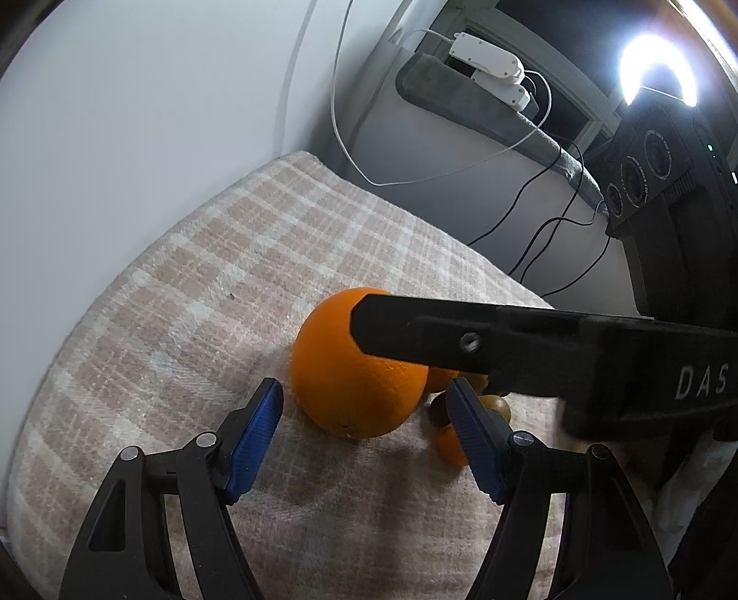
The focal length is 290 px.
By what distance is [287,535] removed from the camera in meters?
0.087

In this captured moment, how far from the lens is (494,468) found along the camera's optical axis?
0.213 feet

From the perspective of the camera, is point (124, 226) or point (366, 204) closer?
point (124, 226)

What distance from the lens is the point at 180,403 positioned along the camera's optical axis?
0.104 metres

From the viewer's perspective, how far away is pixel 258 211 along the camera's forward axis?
0.211 metres

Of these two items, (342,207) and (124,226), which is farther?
(342,207)

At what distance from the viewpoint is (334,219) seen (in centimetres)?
25.1

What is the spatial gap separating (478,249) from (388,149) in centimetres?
23.3

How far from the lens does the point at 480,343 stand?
6.4 cm

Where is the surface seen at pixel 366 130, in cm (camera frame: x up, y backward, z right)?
(27.5, -40.7, -0.3)

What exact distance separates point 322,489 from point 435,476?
6.4cm

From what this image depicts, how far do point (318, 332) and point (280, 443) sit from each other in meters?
0.057

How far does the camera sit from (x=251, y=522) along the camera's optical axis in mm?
85

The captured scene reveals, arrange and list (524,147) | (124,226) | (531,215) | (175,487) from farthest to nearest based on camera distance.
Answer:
1. (531,215)
2. (524,147)
3. (124,226)
4. (175,487)

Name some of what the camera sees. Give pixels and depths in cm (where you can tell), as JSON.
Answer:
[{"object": "white cable", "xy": [408, 182]}, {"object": "big orange", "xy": [352, 370], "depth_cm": 10.1}, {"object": "white wall", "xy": [137, 113]}, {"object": "checked cloth", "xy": [207, 277], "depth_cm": 15.3}, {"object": "ring light", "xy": [660, 67]}]

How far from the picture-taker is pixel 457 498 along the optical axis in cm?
13.0

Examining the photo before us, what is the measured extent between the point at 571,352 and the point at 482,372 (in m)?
0.028

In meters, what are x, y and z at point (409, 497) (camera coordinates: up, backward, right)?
(-0.101, -0.121, 0.021)
